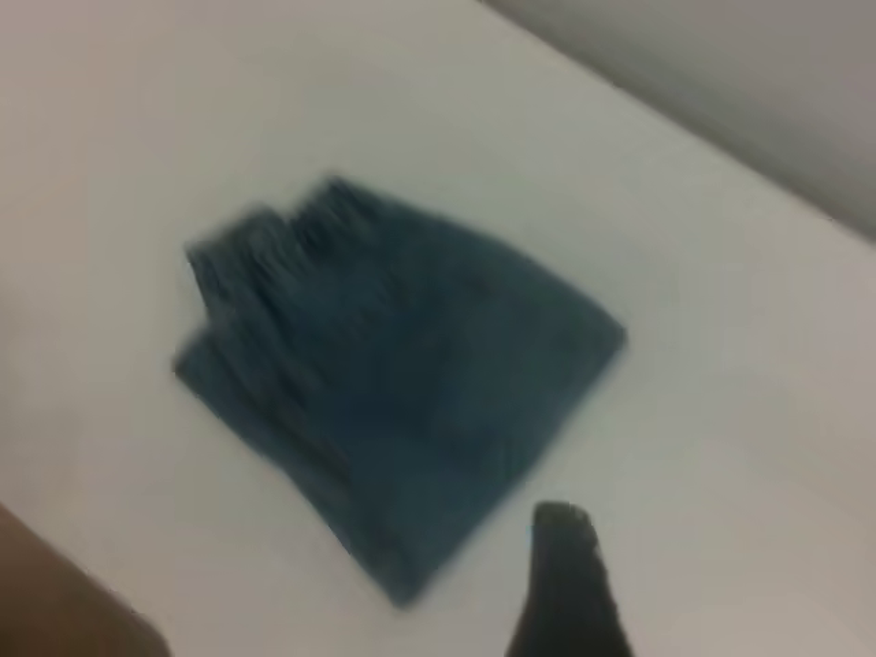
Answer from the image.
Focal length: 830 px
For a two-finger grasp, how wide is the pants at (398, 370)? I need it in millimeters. 293mm
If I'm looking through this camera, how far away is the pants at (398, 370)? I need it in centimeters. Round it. 62cm
